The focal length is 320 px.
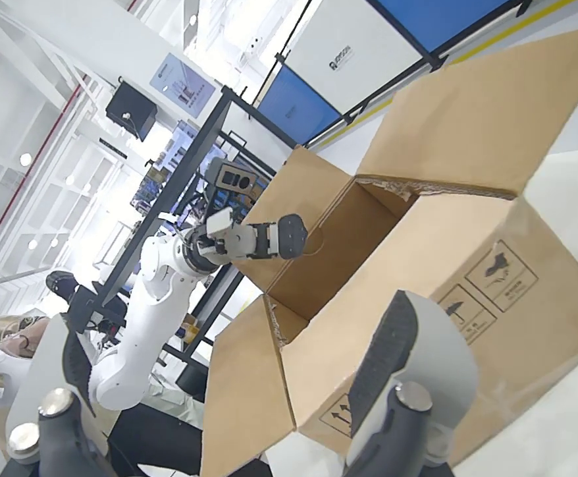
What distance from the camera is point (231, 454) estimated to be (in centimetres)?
28.0

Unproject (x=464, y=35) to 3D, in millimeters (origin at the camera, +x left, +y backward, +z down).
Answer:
(-1303, -2637, -1494)

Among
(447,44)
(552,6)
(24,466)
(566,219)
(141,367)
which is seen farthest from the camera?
(447,44)

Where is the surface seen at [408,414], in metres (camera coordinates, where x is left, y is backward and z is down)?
(-0.026, -0.069, 0.039)

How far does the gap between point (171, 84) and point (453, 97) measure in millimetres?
3596

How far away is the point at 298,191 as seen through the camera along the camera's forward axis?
54.6 cm

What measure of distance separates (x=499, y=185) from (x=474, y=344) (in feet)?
0.371

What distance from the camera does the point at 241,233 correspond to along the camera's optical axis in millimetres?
428

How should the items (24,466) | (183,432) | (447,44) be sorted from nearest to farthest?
(24,466) < (183,432) < (447,44)

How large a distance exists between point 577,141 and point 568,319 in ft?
4.537

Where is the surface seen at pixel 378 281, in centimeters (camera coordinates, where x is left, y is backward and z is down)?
(-7.7, -28.2, 4.1)

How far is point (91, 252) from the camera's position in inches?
214.42

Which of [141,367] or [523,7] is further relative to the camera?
[523,7]

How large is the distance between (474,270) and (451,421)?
174 millimetres

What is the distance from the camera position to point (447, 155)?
0.305 metres

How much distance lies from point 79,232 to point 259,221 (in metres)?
6.132

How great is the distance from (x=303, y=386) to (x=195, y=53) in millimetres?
6669

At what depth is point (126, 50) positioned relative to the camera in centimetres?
324.5

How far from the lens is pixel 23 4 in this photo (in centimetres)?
305.3

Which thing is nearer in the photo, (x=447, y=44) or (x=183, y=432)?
(x=183, y=432)

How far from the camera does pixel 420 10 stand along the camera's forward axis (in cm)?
266.0

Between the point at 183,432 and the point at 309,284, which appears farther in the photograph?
the point at 183,432

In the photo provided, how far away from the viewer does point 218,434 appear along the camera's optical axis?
0.316m
